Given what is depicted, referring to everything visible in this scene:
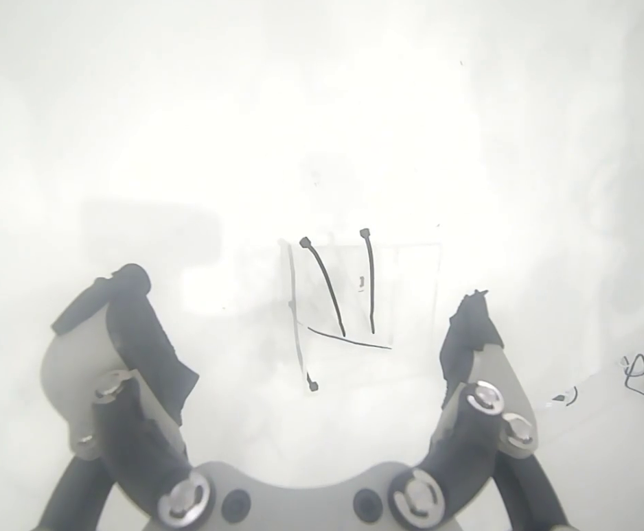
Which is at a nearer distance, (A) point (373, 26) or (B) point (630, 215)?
(A) point (373, 26)

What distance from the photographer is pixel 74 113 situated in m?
0.160

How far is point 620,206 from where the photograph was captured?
1.050 ft

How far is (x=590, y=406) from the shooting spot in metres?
1.559

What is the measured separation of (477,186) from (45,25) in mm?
283

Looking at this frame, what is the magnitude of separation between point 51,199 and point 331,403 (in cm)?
22.4

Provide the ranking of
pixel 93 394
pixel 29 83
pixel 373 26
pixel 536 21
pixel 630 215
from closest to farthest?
pixel 93 394
pixel 29 83
pixel 373 26
pixel 536 21
pixel 630 215

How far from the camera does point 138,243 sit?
0.176 meters

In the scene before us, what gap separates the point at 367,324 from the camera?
0.238 meters

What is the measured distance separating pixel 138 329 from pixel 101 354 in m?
0.015

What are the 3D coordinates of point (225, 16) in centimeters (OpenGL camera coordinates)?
(-5.4, 13.6, -17.9)

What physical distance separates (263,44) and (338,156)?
7.6 cm

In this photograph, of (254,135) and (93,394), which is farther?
(254,135)

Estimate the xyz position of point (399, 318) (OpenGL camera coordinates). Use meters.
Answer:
(0.062, -0.045, -0.248)

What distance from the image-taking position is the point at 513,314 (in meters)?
0.292

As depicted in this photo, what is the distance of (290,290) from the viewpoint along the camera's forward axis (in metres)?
0.213

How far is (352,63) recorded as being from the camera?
8.16 inches

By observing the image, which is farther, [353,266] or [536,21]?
[536,21]

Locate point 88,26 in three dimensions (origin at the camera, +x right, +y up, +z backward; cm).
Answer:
(-11.7, 11.8, -15.8)

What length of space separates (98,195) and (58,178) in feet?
0.063

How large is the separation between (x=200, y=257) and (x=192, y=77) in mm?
101

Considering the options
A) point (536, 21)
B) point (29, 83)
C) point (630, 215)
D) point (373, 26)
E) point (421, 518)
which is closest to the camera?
point (421, 518)

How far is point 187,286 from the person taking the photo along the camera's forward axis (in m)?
0.189
